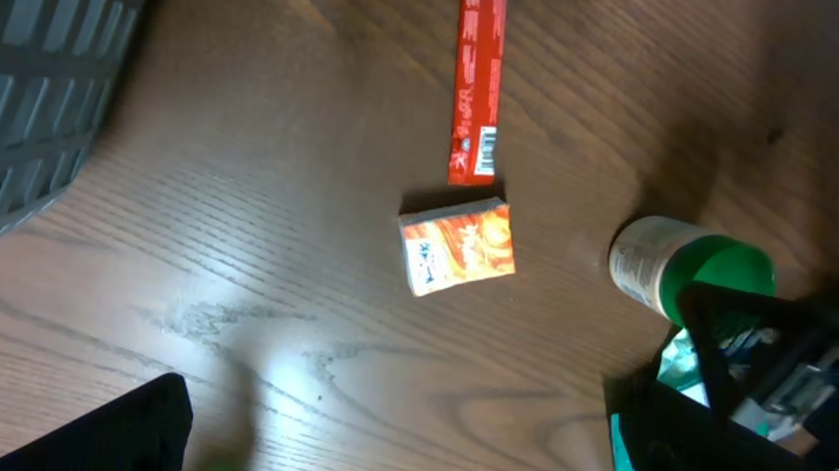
Question: In the camera view, does sliding the red stick pack at (482,19) away from the green lid at (721,262) mean moving it left or right?
[A] right [B] left
Answer: [B] left

Question: For the green lid at (721,262) to be deleted by the crop, which half of the frame should be trimmed off, right or left?
[A] right [B] left
Answer: [A] right

